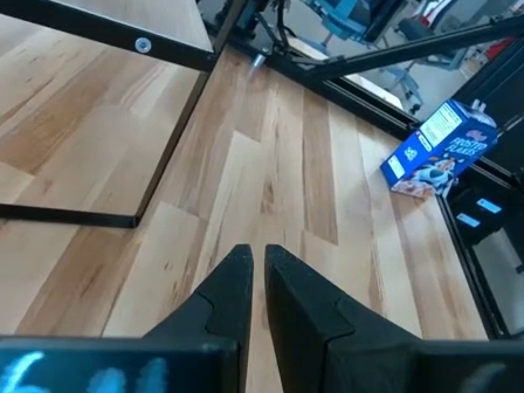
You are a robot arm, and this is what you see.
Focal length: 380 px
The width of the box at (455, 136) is 8cm.
